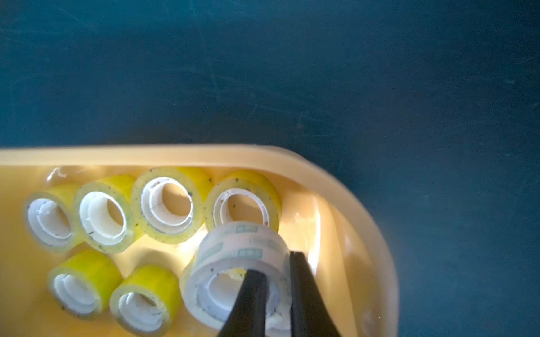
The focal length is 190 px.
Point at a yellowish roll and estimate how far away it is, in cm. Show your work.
Pixel: (145, 300)
Edge pixels: (126, 278), (171, 323)
Size in the image = sqrt((171 - 126)^2 + (323 - 278)^2) = 64 px
Physical size ≈ 4.5 cm
Depth = focal length * physical size / size in the image = 190 * 4.5 / 64 = 13.4 cm
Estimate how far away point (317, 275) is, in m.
0.125
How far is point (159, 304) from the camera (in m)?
0.136
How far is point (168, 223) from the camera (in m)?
0.127
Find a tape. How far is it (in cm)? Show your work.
Pixel: (107, 235)
Edge pixels: (101, 179), (112, 252)
Size in the image = sqrt((112 - 101)^2 + (252 - 179)^2) = 74 px
Physical size ≈ 4.9 cm
Depth = focal length * physical size / size in the image = 190 * 4.9 / 74 = 12.6 cm
